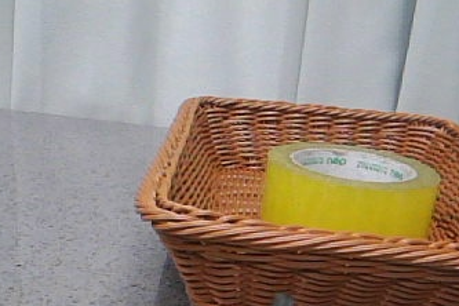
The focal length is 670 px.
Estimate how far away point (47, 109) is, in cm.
76.5
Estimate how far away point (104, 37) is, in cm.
73.9
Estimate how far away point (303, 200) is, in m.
0.399
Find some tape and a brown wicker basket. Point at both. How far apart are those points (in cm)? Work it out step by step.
Tape: pixel (350, 190), depth ≈ 38.8 cm
Brown wicker basket: pixel (237, 229), depth ≈ 28.8 cm
Offset across the image ≈ 6.5 cm
Depth offset = 38.8 - 28.8 = 10.0 cm
Total distance = √(offset across the image² + depth offset²) = √(6.5² + 10.0²) = 11.9 cm
